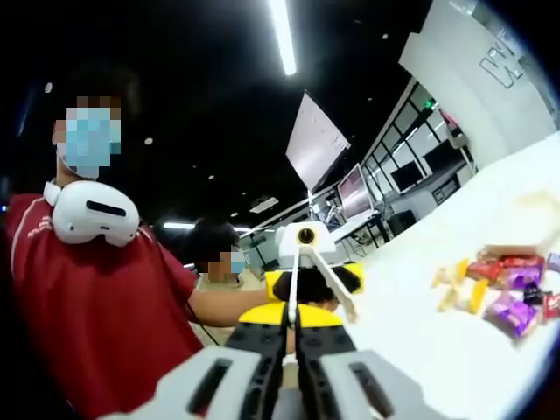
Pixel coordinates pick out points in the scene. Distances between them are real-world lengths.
The estimated distance from point (272,71) to point (397,249) is 83 inches.
Measured from the camera, point (272,71) is 61 inches away.
Of the pair point (340,357) and point (388,338), the one farther out is point (388,338).
